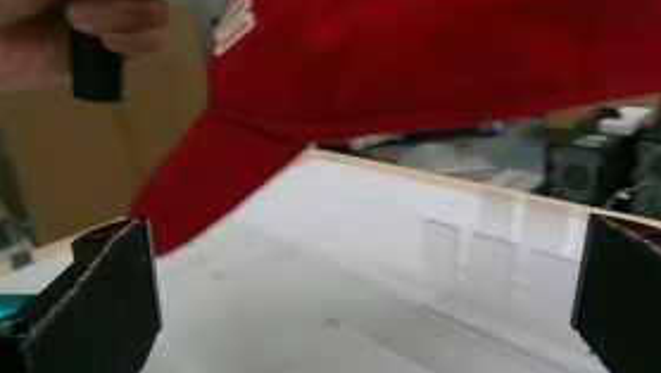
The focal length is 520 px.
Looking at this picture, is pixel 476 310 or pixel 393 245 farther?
pixel 393 245

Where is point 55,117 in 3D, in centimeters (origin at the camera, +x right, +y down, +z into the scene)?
(-89.4, -22.4, 165.8)

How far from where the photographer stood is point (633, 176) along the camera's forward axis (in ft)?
5.193

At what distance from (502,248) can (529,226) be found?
2.29 inches

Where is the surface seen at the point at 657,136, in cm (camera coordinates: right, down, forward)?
(93.4, -14.0, 152.1)

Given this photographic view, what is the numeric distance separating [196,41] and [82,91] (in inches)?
67.73

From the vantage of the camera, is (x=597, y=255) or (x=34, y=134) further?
(x=34, y=134)

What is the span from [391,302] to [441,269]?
50 mm

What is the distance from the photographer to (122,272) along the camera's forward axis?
8.5 centimetres

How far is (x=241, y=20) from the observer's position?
0.639 ft

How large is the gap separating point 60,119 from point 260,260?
1494 millimetres

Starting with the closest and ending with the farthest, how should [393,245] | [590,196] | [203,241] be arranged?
[393,245] → [203,241] → [590,196]

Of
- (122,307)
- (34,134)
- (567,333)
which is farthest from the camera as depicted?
(34,134)

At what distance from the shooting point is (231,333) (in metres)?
0.351

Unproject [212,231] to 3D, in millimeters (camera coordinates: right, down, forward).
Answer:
(-121, 47, 526)

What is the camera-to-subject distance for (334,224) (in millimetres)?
508

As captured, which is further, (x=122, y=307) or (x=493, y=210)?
(x=493, y=210)

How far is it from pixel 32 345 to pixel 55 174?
1.869 metres

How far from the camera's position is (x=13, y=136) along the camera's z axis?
63.34 inches

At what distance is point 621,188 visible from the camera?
5.235 ft

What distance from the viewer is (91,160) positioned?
174.9 cm

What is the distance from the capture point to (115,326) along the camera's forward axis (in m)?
0.081

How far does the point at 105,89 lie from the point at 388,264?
0.256m
